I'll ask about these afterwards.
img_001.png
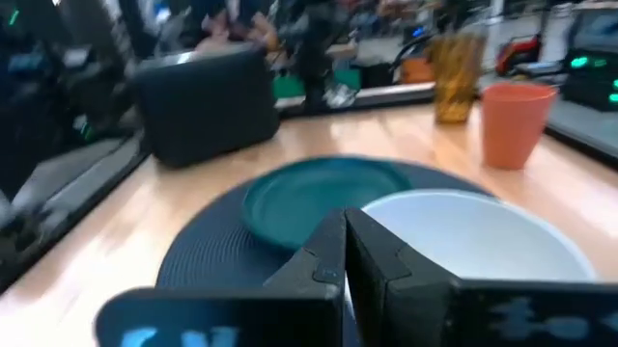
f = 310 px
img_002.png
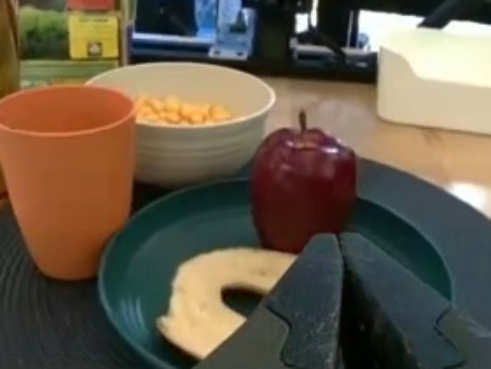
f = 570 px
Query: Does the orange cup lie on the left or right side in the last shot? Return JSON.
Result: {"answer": "left"}
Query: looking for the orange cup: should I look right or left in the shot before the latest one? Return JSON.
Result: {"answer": "right"}
